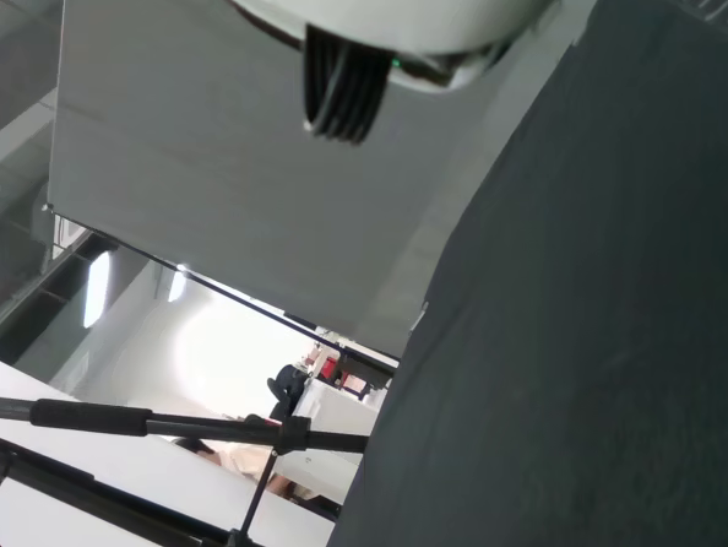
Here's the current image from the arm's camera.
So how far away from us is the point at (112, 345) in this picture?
699.0 centimetres.
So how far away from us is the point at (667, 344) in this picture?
22.0 centimetres.
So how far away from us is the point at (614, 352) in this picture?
25.4 centimetres.
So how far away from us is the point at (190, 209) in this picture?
200.9 centimetres.
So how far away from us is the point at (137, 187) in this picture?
201.6 centimetres.
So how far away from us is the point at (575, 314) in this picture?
31.5 centimetres.
